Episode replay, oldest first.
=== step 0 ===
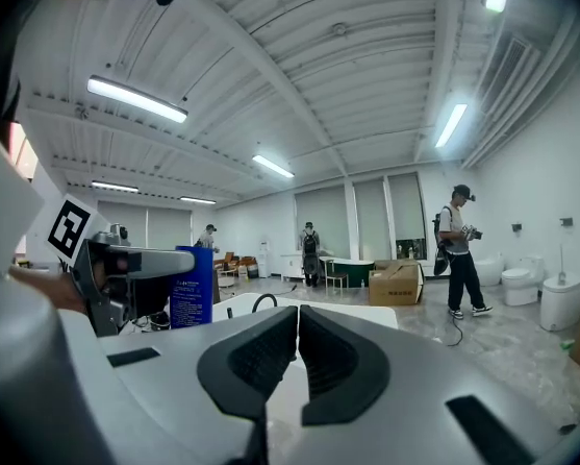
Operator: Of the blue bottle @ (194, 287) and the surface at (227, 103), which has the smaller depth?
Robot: the blue bottle @ (194, 287)
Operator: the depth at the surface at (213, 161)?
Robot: 2.7 metres
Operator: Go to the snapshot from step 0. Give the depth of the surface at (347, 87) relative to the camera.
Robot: 1.4 metres
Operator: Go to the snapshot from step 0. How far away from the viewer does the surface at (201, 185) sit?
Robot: 4.2 metres
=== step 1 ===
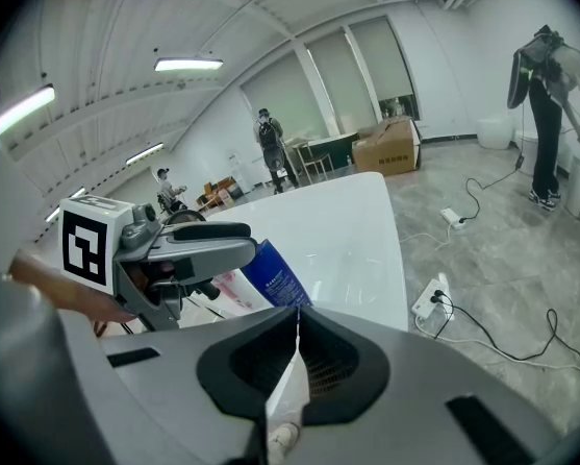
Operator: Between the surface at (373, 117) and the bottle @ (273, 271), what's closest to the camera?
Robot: the bottle @ (273, 271)
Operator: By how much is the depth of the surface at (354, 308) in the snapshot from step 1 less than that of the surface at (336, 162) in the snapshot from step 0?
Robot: 2.8 metres
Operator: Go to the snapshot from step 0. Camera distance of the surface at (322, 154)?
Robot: 3.1 metres
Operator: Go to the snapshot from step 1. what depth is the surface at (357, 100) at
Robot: 2.4 metres
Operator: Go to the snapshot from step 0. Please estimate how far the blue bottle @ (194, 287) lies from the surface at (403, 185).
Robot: 4.3 metres
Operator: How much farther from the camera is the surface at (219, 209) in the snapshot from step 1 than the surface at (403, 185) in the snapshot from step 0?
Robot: 1.0 metres
